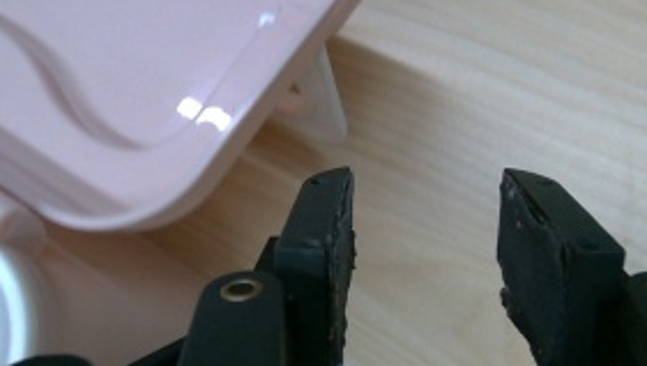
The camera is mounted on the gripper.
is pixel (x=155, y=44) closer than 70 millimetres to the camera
No.
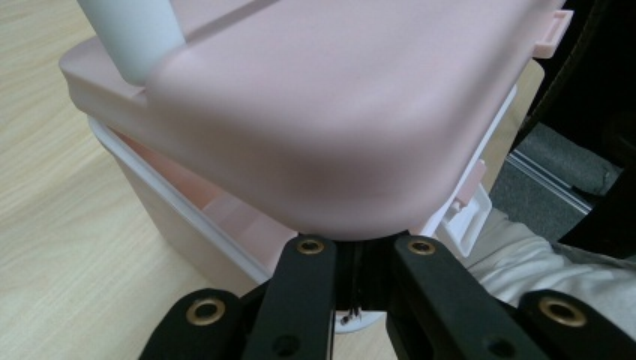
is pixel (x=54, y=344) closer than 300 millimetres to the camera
Yes.
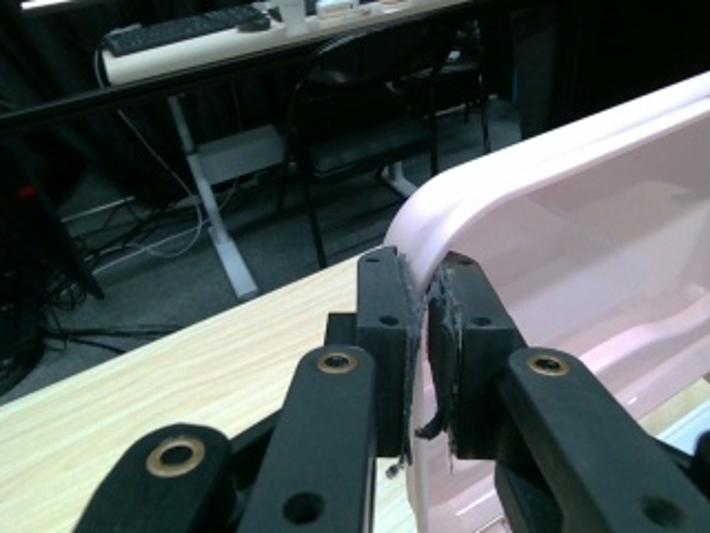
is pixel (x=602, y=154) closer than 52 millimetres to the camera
No.
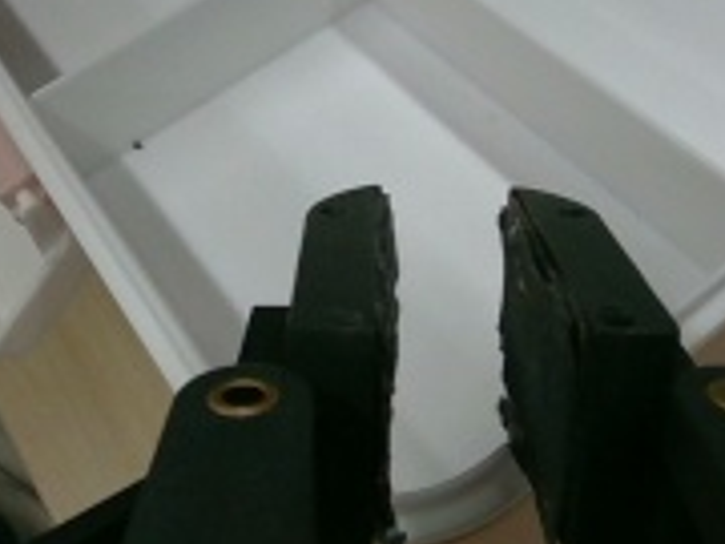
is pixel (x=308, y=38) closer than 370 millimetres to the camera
Yes.
